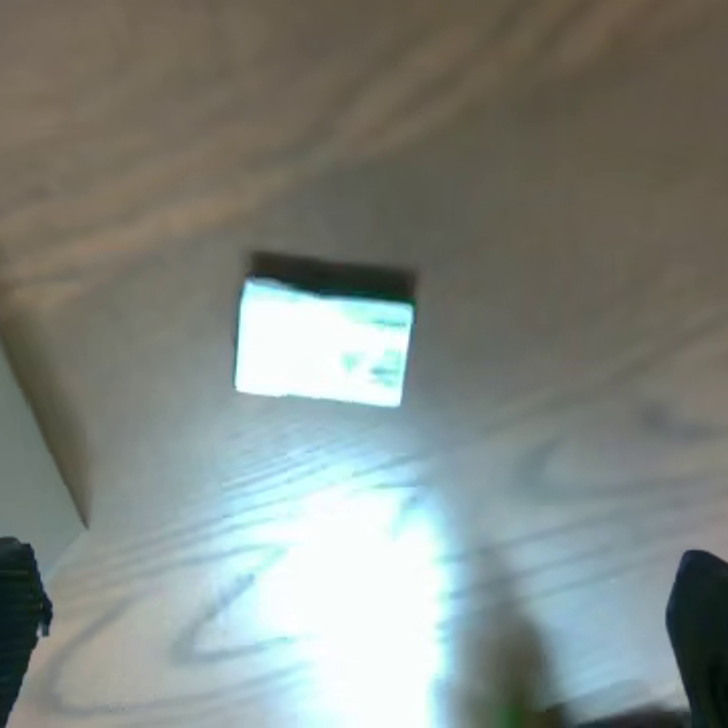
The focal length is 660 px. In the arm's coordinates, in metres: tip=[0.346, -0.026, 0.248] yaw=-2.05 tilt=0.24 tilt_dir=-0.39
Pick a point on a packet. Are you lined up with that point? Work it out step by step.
Packet: pixel (322, 346)
Spot straight below the gripper: (359, 341)
Error right in the picture ≈ -0.019 m
Error up in the picture ≈ -0.003 m
Picture right, in the arm's axes = (cos(yaw), sin(yaw)) = (cos(-2.05), sin(-2.05)) = (-0.461, -0.887)
Picture up, in the arm's axes = (-sin(yaw), cos(yaw)) = (0.887, -0.461)
Move = error right · picture right + error up · picture up = -0.019 · (-0.461, -0.887) + (-0.003) · (0.887, -0.461) = (0.006, 0.018) m
New position = tip + move = (0.346, -0.026) + (0.006, 0.018) = (0.352, -0.008) m
Distance to move = √(0.006² + 0.018²) = 0.019 m
Lined up (within 0.02 m)? 0.019 < 0.02, so yes
